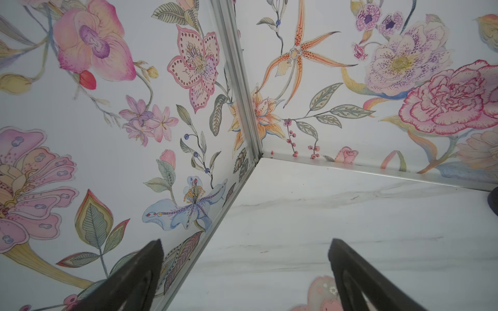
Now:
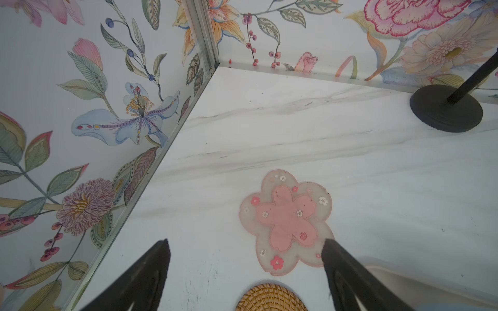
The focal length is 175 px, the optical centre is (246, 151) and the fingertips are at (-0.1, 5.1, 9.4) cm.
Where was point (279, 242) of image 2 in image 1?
out of view
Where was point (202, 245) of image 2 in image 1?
out of view
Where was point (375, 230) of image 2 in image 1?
out of view
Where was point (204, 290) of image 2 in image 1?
out of view
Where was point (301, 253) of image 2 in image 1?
out of view
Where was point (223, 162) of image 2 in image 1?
[264, 258]
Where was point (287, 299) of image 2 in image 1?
out of view
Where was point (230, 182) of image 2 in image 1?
[272, 285]
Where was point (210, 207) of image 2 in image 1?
out of view
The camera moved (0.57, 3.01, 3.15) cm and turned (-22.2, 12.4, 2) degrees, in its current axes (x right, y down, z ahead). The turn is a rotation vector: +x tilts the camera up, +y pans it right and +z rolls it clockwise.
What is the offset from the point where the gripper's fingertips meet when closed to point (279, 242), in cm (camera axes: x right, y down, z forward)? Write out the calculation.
In image 1: out of view, so can't triangulate
Depth ≈ 27.0 cm
Right of the camera ≈ 5.1 cm
Down from the camera ≈ 13.2 cm
From the fingertips = (right, down, depth) − fingertips = (5.1, 13.2, 27.0) − (-0.1, 5.1, 9.4) = (5.2, 8.1, 17.6) cm
Would the fingertips close on that exact spot? no
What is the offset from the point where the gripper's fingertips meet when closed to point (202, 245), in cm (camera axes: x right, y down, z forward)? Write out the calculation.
In image 1: out of view, so can't triangulate
Depth ≈ 27.9 cm
Right of the camera ≈ -7.0 cm
Down from the camera ≈ 14.1 cm
From the fingertips = (right, down, depth) − fingertips = (-7.0, 14.1, 27.9) − (-0.1, 5.1, 9.4) = (-6.9, 9.0, 18.5) cm
Would the fingertips close on that exact spot? no
